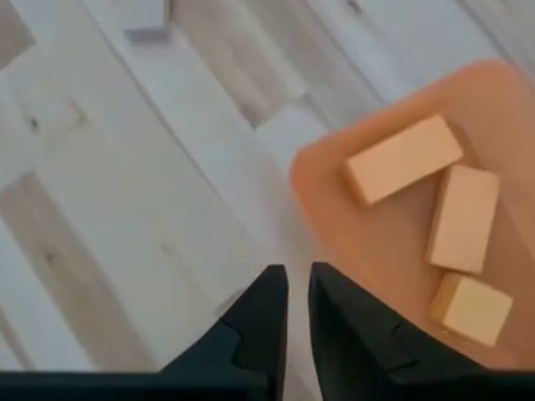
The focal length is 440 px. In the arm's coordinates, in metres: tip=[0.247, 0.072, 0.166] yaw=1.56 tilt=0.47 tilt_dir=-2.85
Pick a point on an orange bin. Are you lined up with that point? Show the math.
Orange bin: pixel (524, 96)
Going straight down, the gripper lands at: (313, 263)
Error right in the image ≈ 0.135 m
Error up in the image ≈ 0.106 m
Image right, in the arm's axes = (cos(yaw), sin(yaw)) = (cos(1.56), sin(1.56)) = (0.011, 1.000)
Image up, in the arm's axes = (-sin(yaw), cos(yaw)) = (-1.000, 0.011)
Move = error right × image right + error up × image up = 0.135 × (0.011, 1.000) + 0.106 × (-1.000, 0.011) = (-0.105, 0.136) m
Goal = tip + move = (0.247, 0.072) + (-0.105, 0.136) = (0.142, 0.208) m
Distance to move = √((-0.105)² + 0.136²) = 0.172 m
Lined up (within 0.02 m)? 0.172 ≥ 0.02, so no
